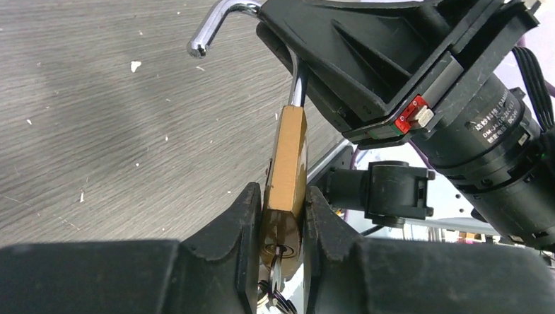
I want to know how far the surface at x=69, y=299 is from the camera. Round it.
3 cm.

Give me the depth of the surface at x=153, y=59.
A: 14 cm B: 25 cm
B

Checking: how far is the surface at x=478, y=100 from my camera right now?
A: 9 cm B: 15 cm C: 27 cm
B

